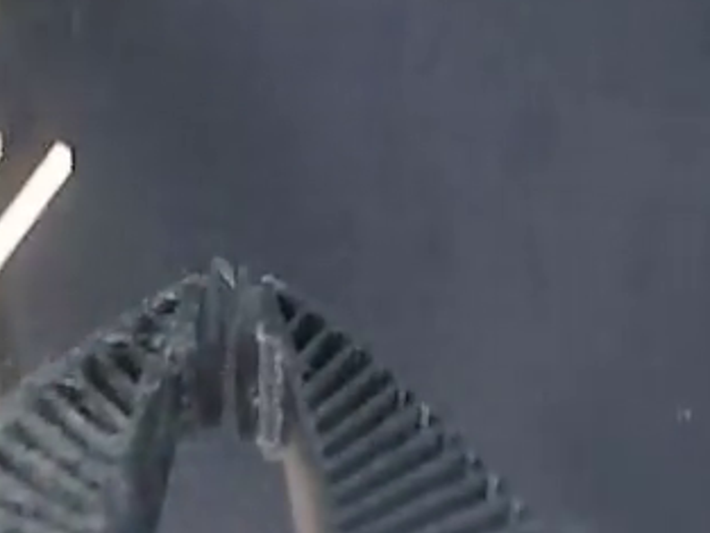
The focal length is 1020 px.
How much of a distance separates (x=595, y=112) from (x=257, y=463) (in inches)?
5.31

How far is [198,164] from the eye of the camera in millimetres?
274

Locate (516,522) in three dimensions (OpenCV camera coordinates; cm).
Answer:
(1.5, 2.3, 9.6)

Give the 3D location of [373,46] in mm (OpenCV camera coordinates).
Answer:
(5, -59, 272)

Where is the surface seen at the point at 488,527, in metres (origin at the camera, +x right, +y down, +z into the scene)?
(0.012, 0.024, 0.096)

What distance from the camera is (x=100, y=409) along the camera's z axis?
107mm

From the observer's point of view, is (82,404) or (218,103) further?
(218,103)

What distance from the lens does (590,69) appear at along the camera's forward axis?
0.279 metres

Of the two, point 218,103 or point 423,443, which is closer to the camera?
point 423,443

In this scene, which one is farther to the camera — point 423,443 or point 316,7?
point 316,7

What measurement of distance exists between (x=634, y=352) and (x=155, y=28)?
161 millimetres

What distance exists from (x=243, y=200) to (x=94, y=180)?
4.0cm

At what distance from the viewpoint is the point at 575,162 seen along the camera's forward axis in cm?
28.3

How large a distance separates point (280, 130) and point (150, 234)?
0.148ft

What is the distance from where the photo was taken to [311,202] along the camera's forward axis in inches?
10.96

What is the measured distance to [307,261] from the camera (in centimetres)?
28.1

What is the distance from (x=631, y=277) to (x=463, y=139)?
62mm

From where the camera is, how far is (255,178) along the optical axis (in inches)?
10.85

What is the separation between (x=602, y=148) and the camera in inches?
11.16

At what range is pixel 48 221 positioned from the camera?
27.2 centimetres

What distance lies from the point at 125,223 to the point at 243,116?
4.3 centimetres
